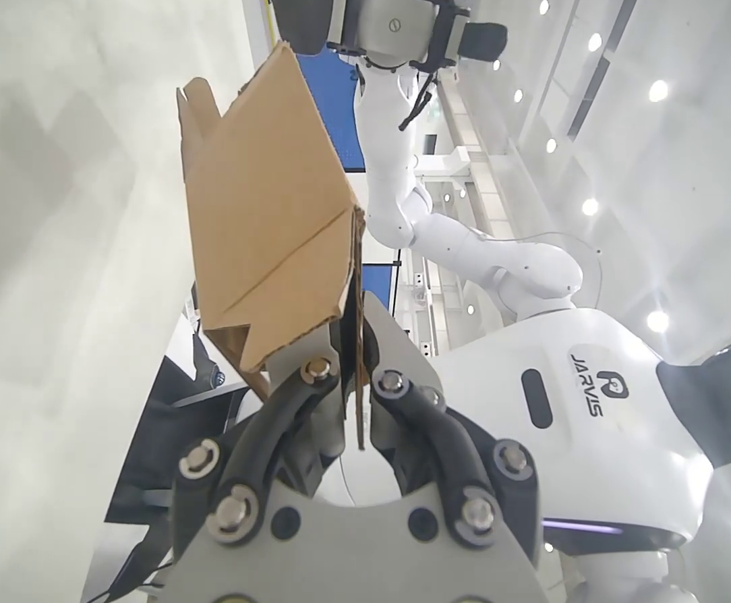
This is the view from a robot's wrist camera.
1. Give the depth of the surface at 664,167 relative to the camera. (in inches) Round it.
Looks like 129 inches.
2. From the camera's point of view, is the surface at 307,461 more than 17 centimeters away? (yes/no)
No.
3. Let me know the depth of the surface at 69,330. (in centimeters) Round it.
Estimated at 20 centimeters.
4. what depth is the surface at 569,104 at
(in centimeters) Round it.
Roughly 429 centimeters from the viewpoint.
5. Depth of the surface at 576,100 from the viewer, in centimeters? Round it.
Around 418 centimeters.
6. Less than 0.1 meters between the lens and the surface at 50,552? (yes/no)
No.
